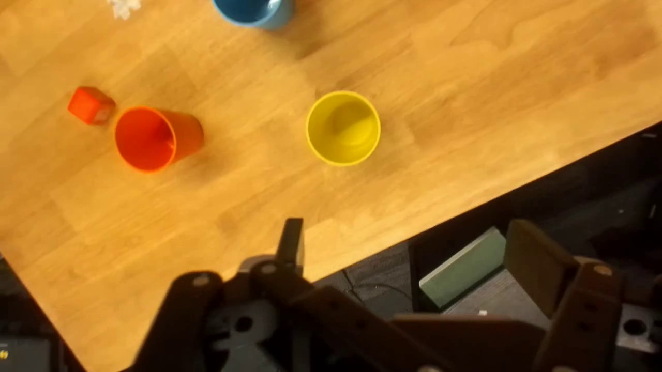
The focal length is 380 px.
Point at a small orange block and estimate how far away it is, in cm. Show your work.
Location: (90, 105)
Endpoints: (81, 119), (100, 91)
Size in pixels = sqrt((100 - 81)**2 + (119 - 91)**2) = 34 px
Physical size ~ 4.5 cm
Distance = focal length * physical size / size in pixels = 380 * 4.5 / 34 = 50.3 cm
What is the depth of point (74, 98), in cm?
49.2
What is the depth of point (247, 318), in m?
0.11
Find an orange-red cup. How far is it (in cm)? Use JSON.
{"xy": [157, 133], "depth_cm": 49.1}
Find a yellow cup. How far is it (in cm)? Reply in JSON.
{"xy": [343, 127], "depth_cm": 47.5}
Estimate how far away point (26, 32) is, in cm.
51.3
